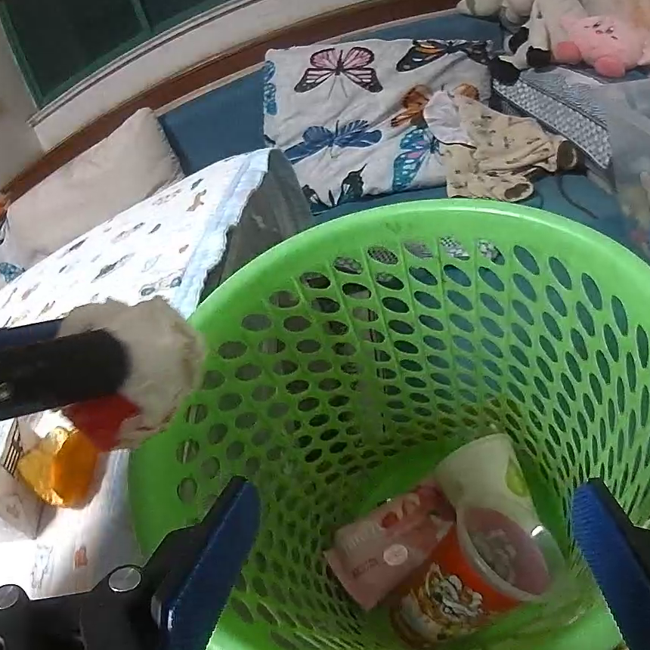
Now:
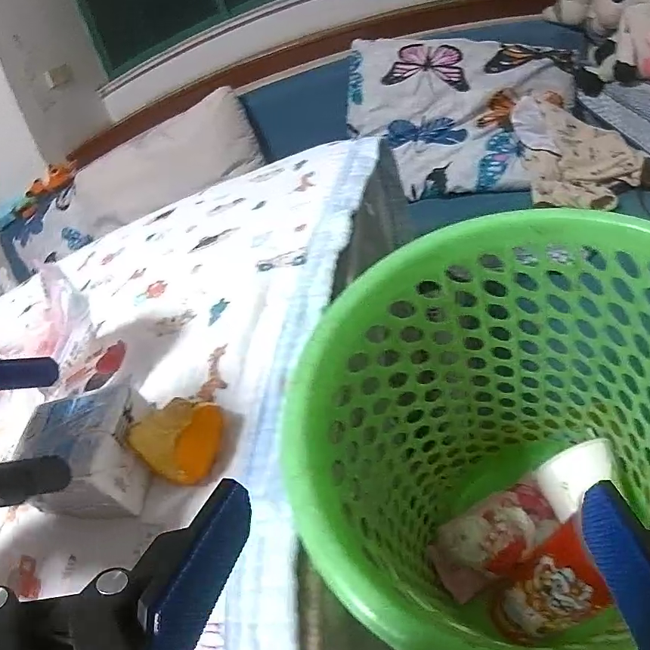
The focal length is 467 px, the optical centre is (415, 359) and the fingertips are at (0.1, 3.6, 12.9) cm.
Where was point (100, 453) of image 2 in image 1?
out of view
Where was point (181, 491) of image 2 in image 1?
[64, 514]
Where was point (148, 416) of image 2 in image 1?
[35, 445]
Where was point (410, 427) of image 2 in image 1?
[288, 438]
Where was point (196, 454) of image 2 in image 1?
[73, 479]
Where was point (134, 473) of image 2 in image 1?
[26, 500]
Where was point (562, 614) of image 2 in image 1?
[457, 620]
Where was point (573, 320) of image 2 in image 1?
[445, 315]
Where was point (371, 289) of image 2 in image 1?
[221, 304]
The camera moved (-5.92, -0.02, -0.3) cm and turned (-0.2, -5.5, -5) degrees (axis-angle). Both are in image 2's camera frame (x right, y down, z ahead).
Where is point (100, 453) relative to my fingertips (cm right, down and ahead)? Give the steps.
Match in image 1: out of view, so can't triangulate
Depth by eye: about 19.0 cm
Right of the camera: about -15.6 cm
Down from the camera: about 4.7 cm
From the fingertips = (right, down, depth) - fingertips = (-15.6, 4.7, 19.0) - (0.1, 3.6, 12.9) = (-15.7, 1.1, 6.1) cm
Would closing now pinch that exact spot? no
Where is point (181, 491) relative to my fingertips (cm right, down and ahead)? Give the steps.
Match in image 1: (64, 514)
Lens distortion: too large to triangulate
Depth by eye: about 21.5 cm
Right of the camera: about -12.3 cm
Down from the camera: about 6.9 cm
From the fingertips = (right, down, depth) - fingertips = (-12.3, 6.9, 21.5) - (0.1, 3.6, 12.9) = (-12.4, 3.3, 8.6) cm
Would closing now pinch that exact spot? no
